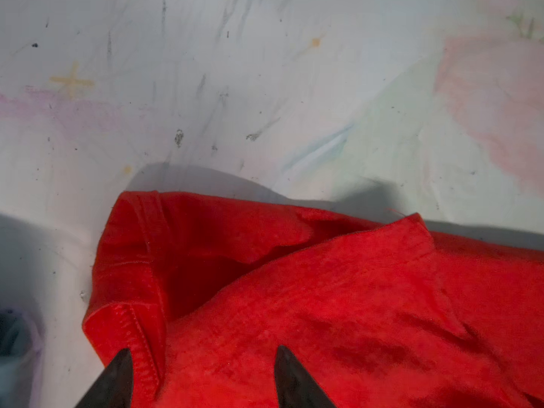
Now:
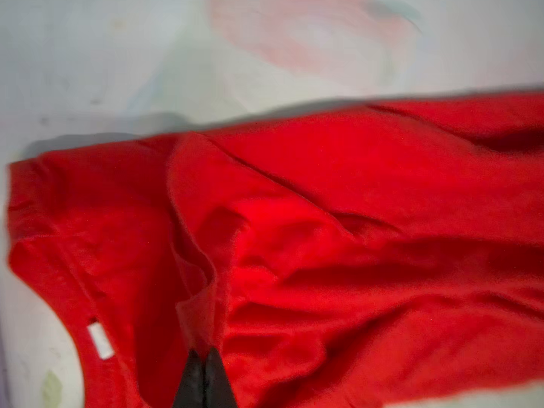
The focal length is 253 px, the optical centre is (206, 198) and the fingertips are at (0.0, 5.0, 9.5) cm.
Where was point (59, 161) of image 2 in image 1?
[193, 207]
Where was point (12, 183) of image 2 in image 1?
[119, 214]
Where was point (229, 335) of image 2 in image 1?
out of view
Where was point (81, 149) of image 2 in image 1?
[227, 201]
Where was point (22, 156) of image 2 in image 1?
[138, 177]
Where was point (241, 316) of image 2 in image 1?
out of view
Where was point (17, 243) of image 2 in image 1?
[104, 306]
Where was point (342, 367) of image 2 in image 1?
out of view
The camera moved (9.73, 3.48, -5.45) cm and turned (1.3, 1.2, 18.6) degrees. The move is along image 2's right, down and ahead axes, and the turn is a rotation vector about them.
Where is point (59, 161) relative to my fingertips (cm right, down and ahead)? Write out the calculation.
In image 1: (193, 207)
Lens distortion: small
Without the rotation = (193, 207) rotated by (-1.3, -1.2, -18.6) degrees = (192, 217)
Parallax in x = 192 - 59 = 133 px
Pixels from centre = 192 - 206 = -14 px
Depth = (focal length · move right - pixels from centre · move ahead) / parallax = (253 · 9.73 - (-14) · (-5.45)) / 133 = (2461.69 - 76.3) / 133 = 2385.39 / 133 = 17.9 cm
Right of the camera ≈ -10.3 cm
Down from the camera ≈ -2.4 cm
From the fingertips = (right, down, depth) - fingertips = (-10.3, -2.4, 17.9) - (0.0, 5.0, 9.5) = (-10.3, -7.4, 8.4) cm
Would the fingertips close on that exact spot? no
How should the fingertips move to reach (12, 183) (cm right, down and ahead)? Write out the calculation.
In image 1: (119, 214)
Lens distortion: small
Without the rotation = (119, 214) rotated by (-1.3, -1.2, -18.6) degrees = (124, 248)
Parallax in x = 124 - 12 = 112 px
Pixels from centre = 124 - 206 = -82 px
Depth = (focal length · move right - pixels from centre · move ahead) / parallax = (253 · 9.73 - (-82) · (-5.45)) / 112 = (2461.69 - 446.9) / 112 = 2014.79 / 112 = 18.0 cm
Right of the camera = (x - centre x) · depth / focal length = (12 - 206) · 18.0 / 253 = -13.8 cm
Down from the camera = (y - centre y) · depth / focal length = (183 - 198) · 18.0 / 253 = -1.1 cm
From the fingertips = (right, down, depth) - fingertips = (-13.8, -1.1, 18.0) - (0.0, 5.0, 9.5) = (-13.8, -6.1, 8.5) cm
Would the fingertips close on that exact spot? no
